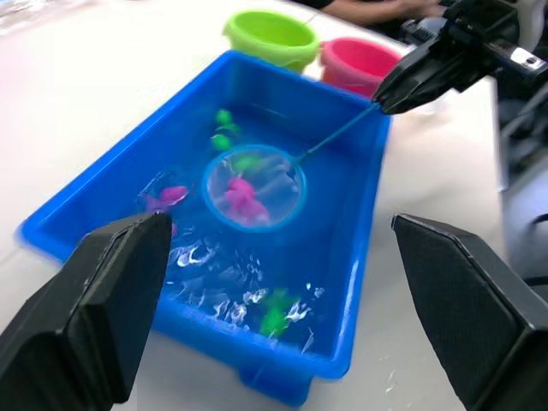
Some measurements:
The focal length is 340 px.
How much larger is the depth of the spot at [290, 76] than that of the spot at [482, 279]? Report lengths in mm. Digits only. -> 302
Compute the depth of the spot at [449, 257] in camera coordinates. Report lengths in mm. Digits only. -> 73
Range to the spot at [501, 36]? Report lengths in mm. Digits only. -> 221
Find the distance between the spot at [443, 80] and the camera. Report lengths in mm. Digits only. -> 236
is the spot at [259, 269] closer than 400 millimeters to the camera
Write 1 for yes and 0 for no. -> 1
